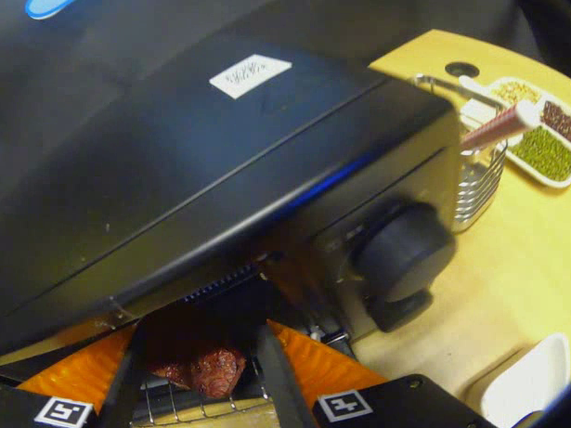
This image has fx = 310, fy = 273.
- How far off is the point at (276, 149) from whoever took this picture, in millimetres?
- Estimated at 80 mm.
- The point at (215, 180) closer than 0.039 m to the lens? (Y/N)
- N.
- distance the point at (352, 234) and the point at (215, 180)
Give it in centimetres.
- Straight line: 4.3 cm.
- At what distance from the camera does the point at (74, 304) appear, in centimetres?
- Roughly 6.8 cm.
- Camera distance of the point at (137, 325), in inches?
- The depth is 4.9 in.
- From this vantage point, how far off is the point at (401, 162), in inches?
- The camera is 2.8 in from the point at (401, 162).
